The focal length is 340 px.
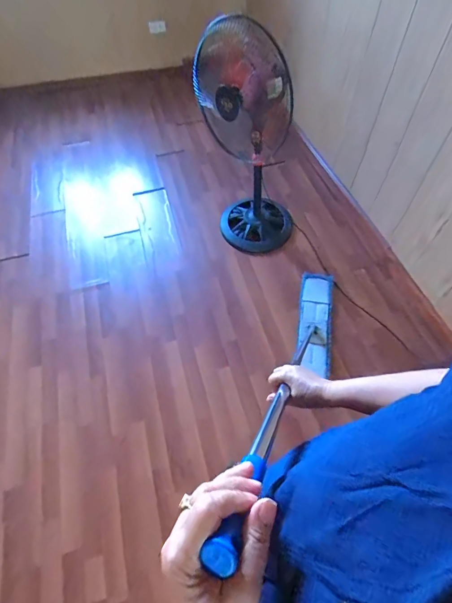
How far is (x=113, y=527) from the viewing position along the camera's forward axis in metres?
1.10

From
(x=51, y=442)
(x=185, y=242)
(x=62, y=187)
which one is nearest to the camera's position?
(x=51, y=442)

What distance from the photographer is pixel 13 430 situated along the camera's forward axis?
1291 mm

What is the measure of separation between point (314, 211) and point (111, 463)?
4.943 ft

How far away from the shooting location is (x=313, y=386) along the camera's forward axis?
1.816 ft

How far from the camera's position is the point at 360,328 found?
57.24 inches

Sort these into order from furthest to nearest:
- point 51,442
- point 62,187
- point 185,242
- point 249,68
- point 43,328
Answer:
point 62,187, point 185,242, point 43,328, point 51,442, point 249,68

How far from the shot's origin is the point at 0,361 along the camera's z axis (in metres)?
1.43

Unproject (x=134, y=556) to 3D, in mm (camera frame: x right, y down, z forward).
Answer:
(-291, 809, 1067)

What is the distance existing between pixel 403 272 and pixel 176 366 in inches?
43.54

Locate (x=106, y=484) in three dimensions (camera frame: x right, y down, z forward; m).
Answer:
(-0.409, 0.628, 1.154)

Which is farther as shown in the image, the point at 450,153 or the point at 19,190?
the point at 19,190

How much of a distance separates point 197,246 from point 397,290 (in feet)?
3.18

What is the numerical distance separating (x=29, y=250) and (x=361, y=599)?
1.91m

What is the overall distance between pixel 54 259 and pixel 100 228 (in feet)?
0.92

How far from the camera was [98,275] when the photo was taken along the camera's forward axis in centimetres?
165.1

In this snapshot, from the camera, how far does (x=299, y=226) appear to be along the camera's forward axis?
1754 mm

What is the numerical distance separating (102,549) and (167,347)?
0.71 m

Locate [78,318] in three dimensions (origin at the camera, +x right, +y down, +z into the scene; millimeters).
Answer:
(-671, 78, 1525)

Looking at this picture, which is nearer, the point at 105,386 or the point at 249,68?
the point at 249,68

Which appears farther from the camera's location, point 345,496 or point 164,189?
point 164,189

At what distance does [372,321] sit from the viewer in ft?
4.78

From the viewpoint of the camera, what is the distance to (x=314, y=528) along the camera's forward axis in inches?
9.48
